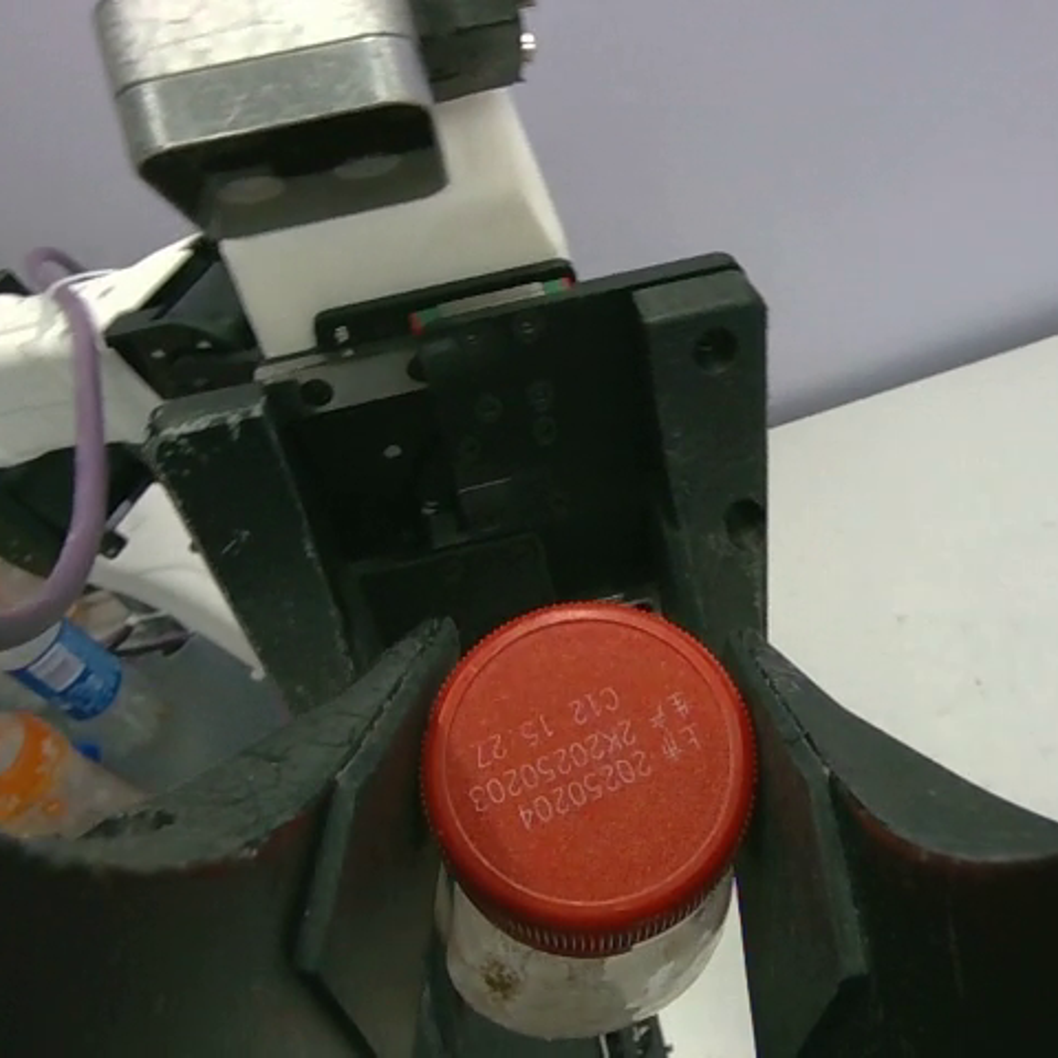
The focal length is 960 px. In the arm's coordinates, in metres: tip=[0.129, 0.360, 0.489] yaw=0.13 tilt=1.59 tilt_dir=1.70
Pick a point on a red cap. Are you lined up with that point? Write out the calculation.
Red cap: pixel (585, 759)
Going straight down, the gripper lands: below the image
Error right in the image: about 0.006 m
Error up in the image: about -0.033 m, after correcting for the viewing angle (in raw pixels, the point is above the landing spot)
Image right, in the arm's axes = (cos(yaw), sin(yaw)) = (cos(0.13), sin(0.13)) = (0.992, 0.130)
Image up, in the arm's axes = (-sin(yaw), cos(yaw)) = (-0.130, 0.992)
Move = error right * image right + error up * image up = 0.006 * (0.992, 0.130) + (-0.033) * (-0.130, 0.992) = (0.010, -0.032) m
New position = tip + move = (0.129, 0.360) + (0.010, -0.032) = (0.139, 0.328) m
Length of the move = sqrt(0.010^2 + (-0.032)^2) = 0.034 m
Lined up (within 0.02 m)? 0.034 >= 0.02, so no
